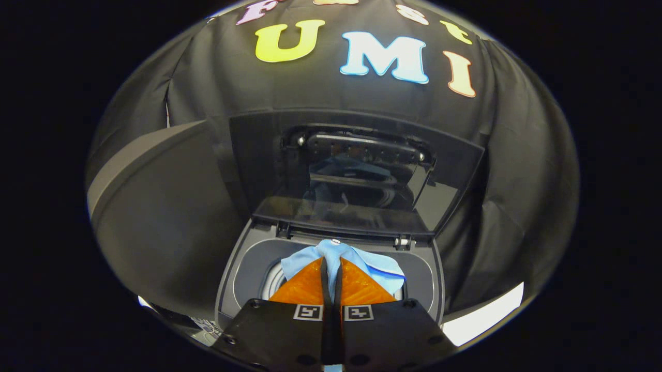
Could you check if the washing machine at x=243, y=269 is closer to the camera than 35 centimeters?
yes
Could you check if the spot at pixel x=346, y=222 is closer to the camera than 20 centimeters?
no
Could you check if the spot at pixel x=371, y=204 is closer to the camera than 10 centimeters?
no
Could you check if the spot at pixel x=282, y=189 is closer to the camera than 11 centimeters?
no
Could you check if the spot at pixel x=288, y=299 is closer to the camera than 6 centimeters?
no
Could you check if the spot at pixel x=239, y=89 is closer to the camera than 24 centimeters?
no
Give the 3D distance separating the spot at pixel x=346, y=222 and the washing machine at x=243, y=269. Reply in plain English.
The distance of the spot at pixel x=346, y=222 from the washing machine at x=243, y=269 is about 20.3 centimeters.
